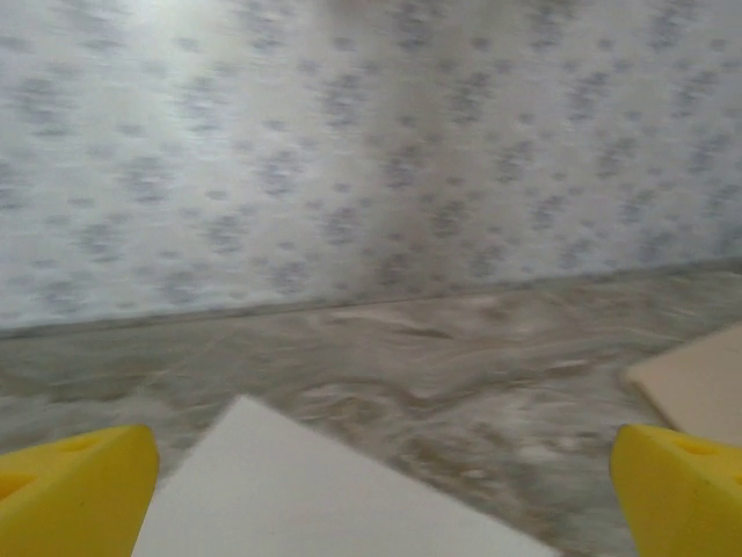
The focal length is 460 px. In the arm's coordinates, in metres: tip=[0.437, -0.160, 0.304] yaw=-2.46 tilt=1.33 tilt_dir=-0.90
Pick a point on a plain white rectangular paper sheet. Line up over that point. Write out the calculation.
Plain white rectangular paper sheet: at (267, 487)
Going straight down, the gripper lands: below the image
Error right in the image ≈ -0.077 m
Error up in the image ≈ 0.124 m
Image right, in the arm's axes = (cos(yaw), sin(yaw)) = (cos(-2.46), sin(-2.46)) = (-0.777, -0.630)
Image up, in the arm's axes = (-sin(yaw), cos(yaw)) = (0.630, -0.777)
Move = error right × image right + error up × image up = -0.077 × (-0.777, -0.630) + 0.124 × (0.630, -0.777) = (0.138, -0.048) m
Goal = tip + move = (0.437, -0.160) + (0.138, -0.048) = (0.575, -0.208) m
Length of the move = √(0.138² + (-0.048)²) = 0.146 m
Already lined up (within 0.02 m)? 0.146 ≥ 0.02, so no
